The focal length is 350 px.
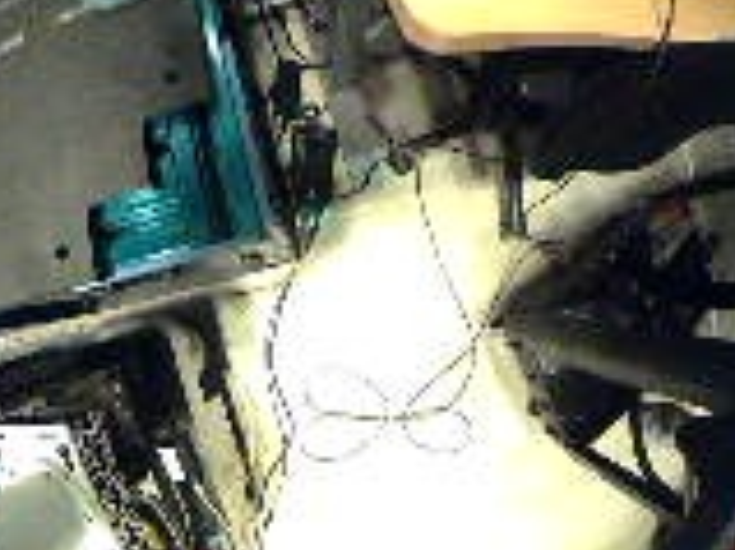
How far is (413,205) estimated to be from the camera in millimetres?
1031

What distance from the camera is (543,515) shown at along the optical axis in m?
1.16

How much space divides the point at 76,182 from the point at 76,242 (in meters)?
0.04

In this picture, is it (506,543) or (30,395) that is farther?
(506,543)

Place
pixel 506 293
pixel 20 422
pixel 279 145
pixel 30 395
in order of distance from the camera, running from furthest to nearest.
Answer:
pixel 506 293
pixel 279 145
pixel 30 395
pixel 20 422

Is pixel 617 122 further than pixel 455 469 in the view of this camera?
No

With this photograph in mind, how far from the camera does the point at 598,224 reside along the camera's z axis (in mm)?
1131

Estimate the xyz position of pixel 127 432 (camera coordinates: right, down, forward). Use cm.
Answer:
(-46.6, 32.5, 56.2)

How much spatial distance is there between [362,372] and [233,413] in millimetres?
396

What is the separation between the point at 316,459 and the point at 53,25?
113.5 centimetres

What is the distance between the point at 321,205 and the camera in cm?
93.2

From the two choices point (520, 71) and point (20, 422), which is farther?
point (520, 71)

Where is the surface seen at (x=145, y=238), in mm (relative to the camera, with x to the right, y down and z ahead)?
(-134, -21, 184)

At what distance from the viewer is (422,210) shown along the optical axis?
103.5 centimetres

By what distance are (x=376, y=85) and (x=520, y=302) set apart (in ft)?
2.68

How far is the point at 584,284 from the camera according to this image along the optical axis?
89.7 centimetres

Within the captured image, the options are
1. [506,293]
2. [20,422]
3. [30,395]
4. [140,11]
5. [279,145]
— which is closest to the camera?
[140,11]

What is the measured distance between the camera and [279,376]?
972 mm

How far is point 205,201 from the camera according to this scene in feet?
0.62

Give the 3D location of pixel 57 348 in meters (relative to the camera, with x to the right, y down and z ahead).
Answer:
(-0.694, 0.184, 0.597)

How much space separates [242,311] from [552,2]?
95.2 cm

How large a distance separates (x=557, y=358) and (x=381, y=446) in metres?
0.61

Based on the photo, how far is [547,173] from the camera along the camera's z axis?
582 millimetres
